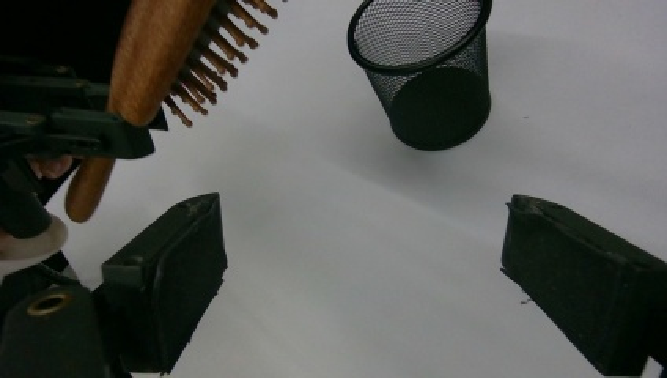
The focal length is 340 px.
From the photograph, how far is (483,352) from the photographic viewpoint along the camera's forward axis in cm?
20.6

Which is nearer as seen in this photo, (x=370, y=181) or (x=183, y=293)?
(x=183, y=293)

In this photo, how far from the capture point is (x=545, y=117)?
0.251 m

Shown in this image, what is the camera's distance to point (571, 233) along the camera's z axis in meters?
0.071

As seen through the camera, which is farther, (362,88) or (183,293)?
(362,88)

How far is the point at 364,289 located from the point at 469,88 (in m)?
0.158

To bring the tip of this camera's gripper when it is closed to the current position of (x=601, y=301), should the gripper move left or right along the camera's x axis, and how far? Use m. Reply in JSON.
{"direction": "right", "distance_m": 0.043}

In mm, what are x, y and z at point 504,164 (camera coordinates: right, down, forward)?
(126, -18, 249)

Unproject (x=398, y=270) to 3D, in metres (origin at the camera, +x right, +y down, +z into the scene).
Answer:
(0.048, 0.058, 0.248)

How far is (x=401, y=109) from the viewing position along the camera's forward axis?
24.4cm

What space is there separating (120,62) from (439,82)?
16.9 centimetres

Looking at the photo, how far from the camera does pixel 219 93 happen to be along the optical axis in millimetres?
432

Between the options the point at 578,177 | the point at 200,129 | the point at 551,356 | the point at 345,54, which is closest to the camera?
the point at 551,356

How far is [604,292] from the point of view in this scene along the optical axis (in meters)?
0.065

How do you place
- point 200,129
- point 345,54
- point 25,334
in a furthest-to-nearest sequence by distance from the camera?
point 200,129 → point 345,54 → point 25,334

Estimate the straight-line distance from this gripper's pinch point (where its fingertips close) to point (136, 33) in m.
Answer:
0.100

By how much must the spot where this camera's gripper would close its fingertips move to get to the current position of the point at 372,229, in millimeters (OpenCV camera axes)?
(22, 23, 158)

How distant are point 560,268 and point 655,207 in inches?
7.47

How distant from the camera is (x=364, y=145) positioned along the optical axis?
307 mm

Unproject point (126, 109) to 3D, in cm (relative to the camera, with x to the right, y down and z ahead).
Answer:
(-8.3, -3.2, 13.7)

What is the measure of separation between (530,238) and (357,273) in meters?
0.186

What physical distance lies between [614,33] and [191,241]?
330 mm

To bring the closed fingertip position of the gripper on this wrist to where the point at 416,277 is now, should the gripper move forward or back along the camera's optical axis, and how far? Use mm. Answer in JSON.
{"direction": "forward", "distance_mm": 128}

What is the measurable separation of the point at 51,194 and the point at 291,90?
14.14 inches

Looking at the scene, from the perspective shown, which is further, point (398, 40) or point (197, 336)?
point (197, 336)

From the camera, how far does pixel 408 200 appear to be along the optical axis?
267mm

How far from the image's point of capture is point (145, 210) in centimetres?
39.4
